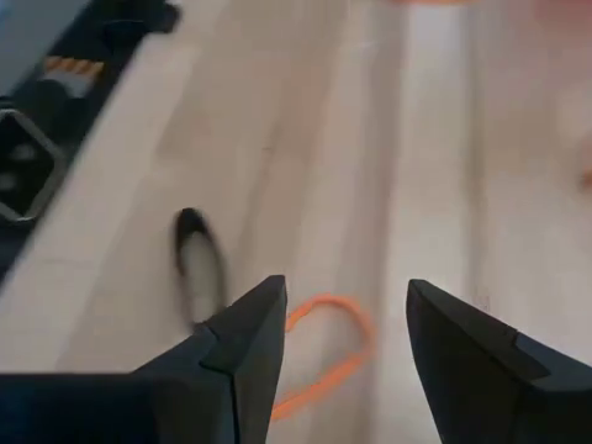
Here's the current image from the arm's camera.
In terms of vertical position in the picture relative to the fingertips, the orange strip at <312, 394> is further down.
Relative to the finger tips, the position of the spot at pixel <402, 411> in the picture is lower.
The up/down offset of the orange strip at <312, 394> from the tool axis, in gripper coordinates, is 69 millimetres down.
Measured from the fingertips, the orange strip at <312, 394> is 79 millimetres away.
